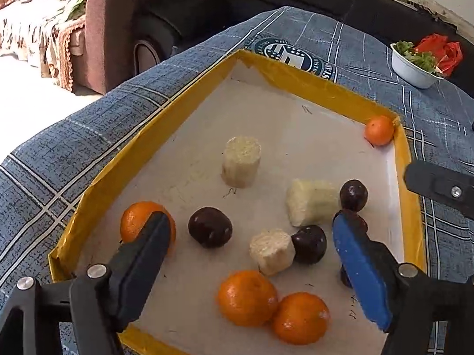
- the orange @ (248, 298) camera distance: 13.0 cm
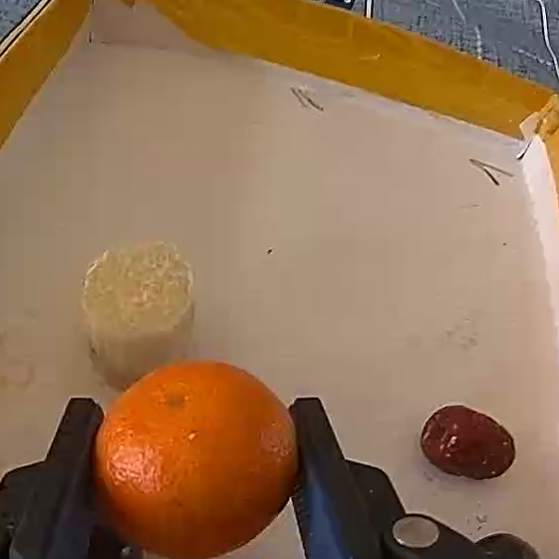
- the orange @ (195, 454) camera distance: 9.4 cm
